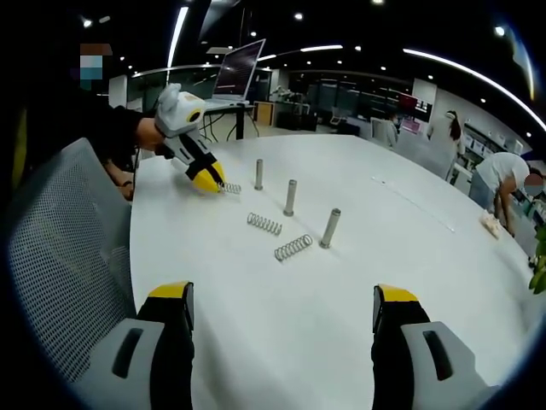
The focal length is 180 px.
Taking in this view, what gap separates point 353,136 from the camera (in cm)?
104.8

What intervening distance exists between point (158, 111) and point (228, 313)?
0.992 ft

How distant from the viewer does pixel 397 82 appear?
3.262 m

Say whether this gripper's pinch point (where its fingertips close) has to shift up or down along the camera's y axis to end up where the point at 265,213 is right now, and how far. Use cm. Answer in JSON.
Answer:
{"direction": "up", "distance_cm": 5.4}

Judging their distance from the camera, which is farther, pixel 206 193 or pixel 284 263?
pixel 206 193

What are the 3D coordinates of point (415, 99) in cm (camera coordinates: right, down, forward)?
(228.6, -184.5, 198.8)

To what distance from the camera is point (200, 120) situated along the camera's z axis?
0.268 m

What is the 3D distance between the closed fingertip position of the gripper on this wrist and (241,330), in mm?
66

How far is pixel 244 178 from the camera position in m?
0.380

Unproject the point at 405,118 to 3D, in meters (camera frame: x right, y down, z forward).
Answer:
(2.213, -1.589, 2.321)

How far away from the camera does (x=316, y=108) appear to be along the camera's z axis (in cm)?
463.9

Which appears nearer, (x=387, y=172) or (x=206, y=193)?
(x=206, y=193)

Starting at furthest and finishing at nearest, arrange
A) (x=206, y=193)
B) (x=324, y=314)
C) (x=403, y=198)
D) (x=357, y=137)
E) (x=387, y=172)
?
(x=357, y=137) > (x=387, y=172) > (x=403, y=198) > (x=206, y=193) > (x=324, y=314)

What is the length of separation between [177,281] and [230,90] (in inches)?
25.92

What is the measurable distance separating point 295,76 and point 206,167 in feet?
19.508

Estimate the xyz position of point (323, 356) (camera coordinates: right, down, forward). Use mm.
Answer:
(39, 134, 119)

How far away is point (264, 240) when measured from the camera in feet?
0.780

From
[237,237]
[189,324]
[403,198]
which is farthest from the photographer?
[403,198]

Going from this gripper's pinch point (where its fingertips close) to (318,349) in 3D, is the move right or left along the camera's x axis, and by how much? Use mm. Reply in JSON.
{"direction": "right", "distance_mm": 31}

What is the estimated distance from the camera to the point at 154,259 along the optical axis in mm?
184

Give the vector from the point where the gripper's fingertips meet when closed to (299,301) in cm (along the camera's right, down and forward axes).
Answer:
(1.6, 3.5, 4.3)

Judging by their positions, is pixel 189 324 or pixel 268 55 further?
pixel 268 55

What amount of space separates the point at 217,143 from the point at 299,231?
0.509 meters

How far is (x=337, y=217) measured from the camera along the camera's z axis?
20.8cm

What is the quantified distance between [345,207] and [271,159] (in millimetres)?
261

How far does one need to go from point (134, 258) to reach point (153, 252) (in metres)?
0.031

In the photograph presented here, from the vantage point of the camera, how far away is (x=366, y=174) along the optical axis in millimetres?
489
